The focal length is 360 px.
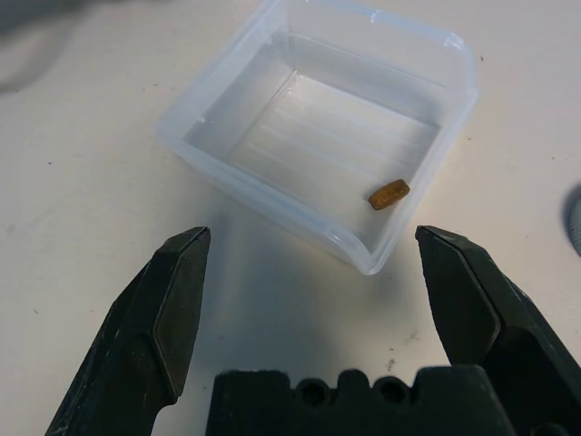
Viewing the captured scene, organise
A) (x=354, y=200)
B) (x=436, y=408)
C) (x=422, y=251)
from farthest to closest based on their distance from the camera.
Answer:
(x=354, y=200) > (x=422, y=251) > (x=436, y=408)

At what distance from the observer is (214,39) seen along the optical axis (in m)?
0.243

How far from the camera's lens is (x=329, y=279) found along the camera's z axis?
0.164 metres

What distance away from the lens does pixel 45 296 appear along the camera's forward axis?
180mm

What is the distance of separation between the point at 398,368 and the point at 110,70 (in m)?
0.255

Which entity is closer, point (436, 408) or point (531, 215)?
point (436, 408)

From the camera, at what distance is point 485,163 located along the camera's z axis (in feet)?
0.577

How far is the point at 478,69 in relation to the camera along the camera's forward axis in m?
0.199

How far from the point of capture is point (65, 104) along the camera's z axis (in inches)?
9.43

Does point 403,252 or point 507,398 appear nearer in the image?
point 507,398

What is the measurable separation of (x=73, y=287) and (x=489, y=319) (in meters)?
0.184

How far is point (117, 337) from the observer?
7.3cm

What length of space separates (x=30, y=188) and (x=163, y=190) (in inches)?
3.41

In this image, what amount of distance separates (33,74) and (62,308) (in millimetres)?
186

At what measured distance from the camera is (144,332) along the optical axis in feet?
0.242

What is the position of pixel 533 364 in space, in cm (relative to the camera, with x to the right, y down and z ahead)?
(5.0, 3.0, 7.2)

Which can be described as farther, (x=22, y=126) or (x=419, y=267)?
(x=22, y=126)

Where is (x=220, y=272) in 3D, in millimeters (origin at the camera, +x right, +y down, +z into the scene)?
(-31, 27, 173)

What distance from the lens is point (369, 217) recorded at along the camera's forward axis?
17.2 cm

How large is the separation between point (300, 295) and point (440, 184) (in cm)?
8.7

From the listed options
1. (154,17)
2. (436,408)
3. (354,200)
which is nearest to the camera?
(436,408)

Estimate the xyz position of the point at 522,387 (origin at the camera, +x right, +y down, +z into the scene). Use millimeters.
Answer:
(50, 36, 74)

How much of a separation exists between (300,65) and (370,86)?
4.5 centimetres
